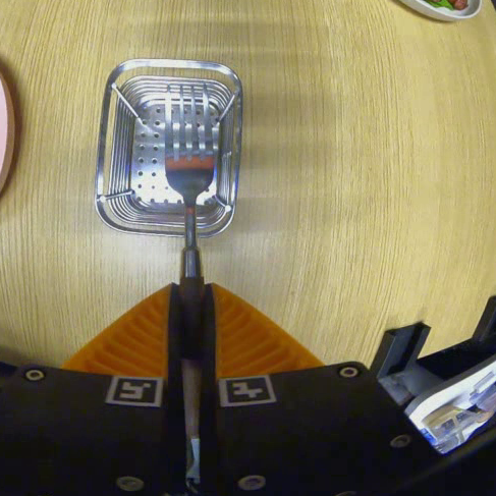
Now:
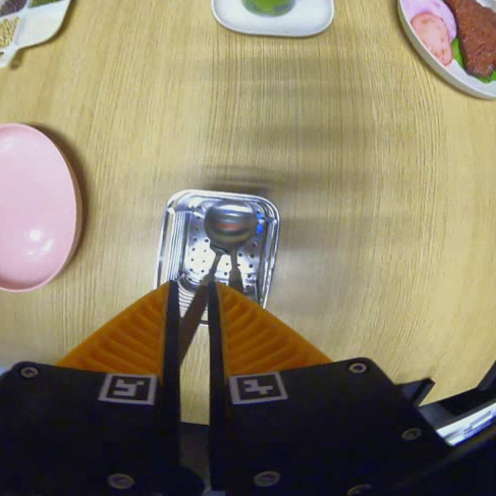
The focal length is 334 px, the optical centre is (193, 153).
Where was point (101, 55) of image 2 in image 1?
out of view
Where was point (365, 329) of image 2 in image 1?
[343, 258]
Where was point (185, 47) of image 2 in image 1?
out of view
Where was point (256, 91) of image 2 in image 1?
[203, 0]
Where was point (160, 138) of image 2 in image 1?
[100, 46]
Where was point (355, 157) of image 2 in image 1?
[311, 62]
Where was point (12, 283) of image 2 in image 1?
out of view
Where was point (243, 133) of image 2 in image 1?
[191, 38]
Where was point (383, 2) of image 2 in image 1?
out of view
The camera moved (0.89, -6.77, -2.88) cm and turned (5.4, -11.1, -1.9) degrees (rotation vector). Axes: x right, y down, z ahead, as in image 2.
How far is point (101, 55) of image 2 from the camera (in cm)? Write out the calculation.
Match in image 1: out of view, so can't triangulate
Depth ≈ 36.7 cm
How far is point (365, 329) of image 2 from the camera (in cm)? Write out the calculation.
Match in image 1: (343, 258)
Lens distortion: too large to triangulate
Depth ≈ 24.9 cm
